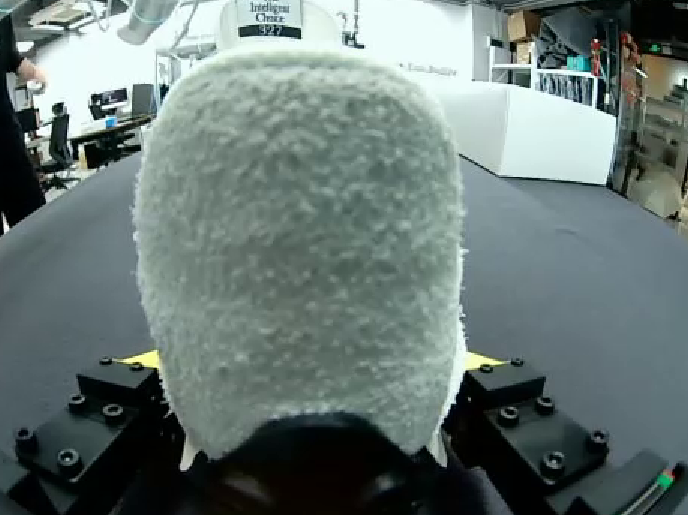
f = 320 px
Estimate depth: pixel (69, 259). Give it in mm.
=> roughly 190 mm
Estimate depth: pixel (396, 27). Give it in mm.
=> roughly 3576 mm
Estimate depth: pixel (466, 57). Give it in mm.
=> roughly 3733 mm
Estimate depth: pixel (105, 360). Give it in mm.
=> roughly 67 mm
